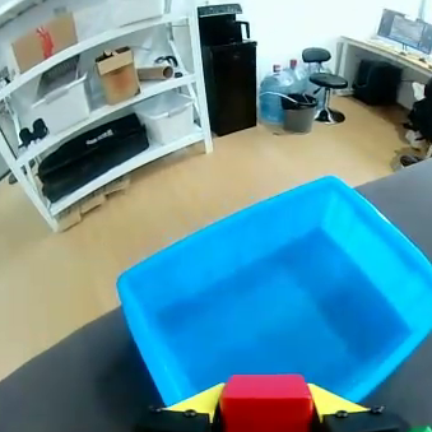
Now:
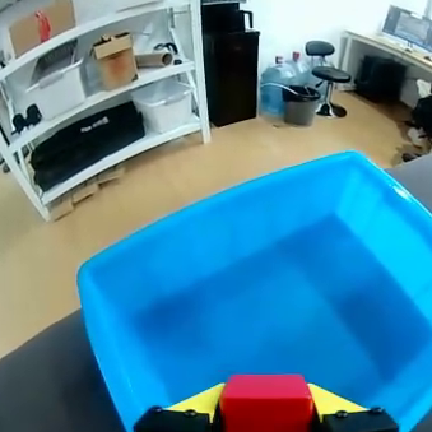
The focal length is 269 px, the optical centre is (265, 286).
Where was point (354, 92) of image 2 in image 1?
[352, 96]
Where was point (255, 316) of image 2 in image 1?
[256, 315]
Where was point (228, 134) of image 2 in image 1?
[230, 143]
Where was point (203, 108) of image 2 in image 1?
[204, 119]
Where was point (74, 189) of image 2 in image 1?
[82, 200]
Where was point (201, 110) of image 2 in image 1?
[203, 120]
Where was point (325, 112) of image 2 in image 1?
[324, 118]
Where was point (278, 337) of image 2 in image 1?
[275, 331]
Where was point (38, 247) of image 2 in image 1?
[48, 257]
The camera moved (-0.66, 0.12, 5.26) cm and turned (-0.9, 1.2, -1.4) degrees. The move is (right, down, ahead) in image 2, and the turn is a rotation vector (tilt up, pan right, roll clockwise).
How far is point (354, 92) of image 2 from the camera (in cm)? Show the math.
Match in image 1: (352, 96)
Lens distortion: too large to triangulate
Estimated depth ≈ 206.9 cm
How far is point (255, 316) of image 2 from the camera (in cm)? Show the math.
Match in image 1: (256, 315)
Lens distortion: small
With the camera's turn undone = (256, 315) rotated by (0.9, -1.2, 1.4) degrees = (250, 310)
Disparity in y = 310 − 316 = -6 px, too small to triangulate
Estimated depth ≈ 19.5 cm
